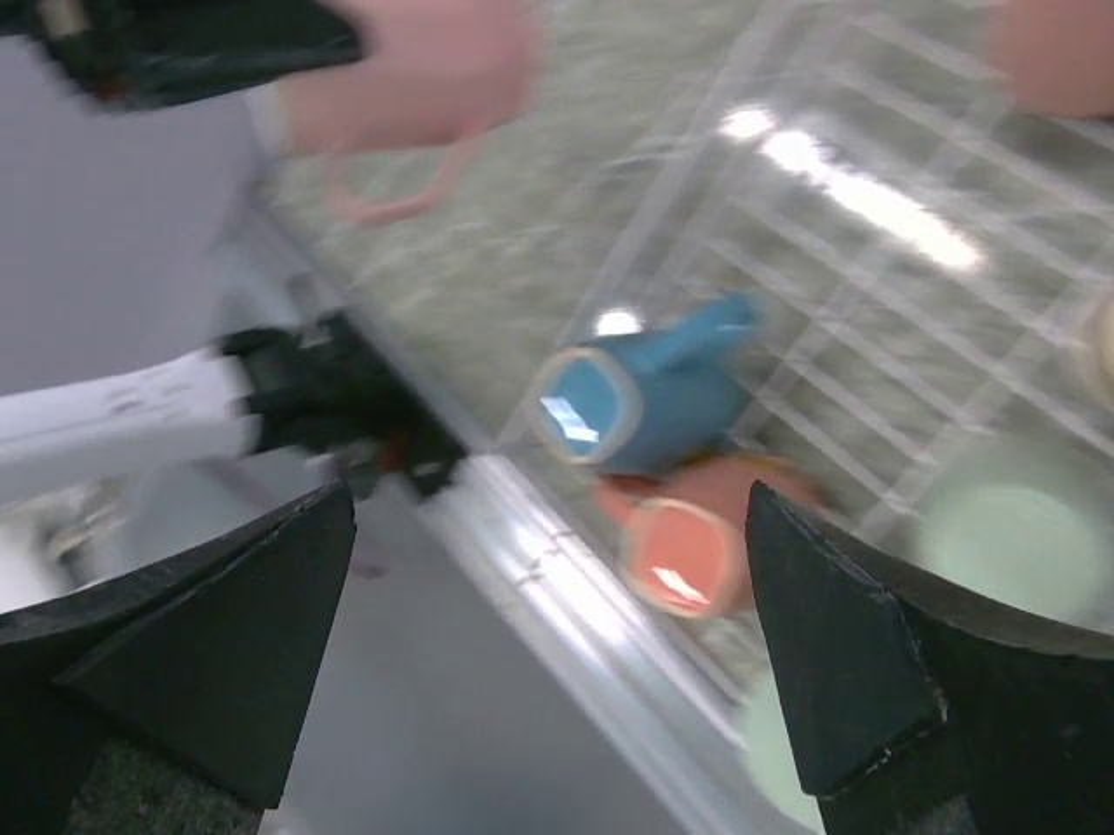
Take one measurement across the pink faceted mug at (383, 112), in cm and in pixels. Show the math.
True size ≈ 10.2 cm
Edges: (277, 112), (521, 112)
Size in pixels = 521 - 277 = 244 px
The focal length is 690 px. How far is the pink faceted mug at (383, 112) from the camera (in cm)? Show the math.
Depth = focal length * true size / size in pixels = 690 * 10.2 / 244 = 28.8 cm
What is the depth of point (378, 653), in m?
0.631
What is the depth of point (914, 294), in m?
0.379
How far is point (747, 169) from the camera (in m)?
0.428
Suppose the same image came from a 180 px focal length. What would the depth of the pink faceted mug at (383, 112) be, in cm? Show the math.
Depth = focal length * true size / size in pixels = 180 * 10.2 / 244 = 7.5 cm
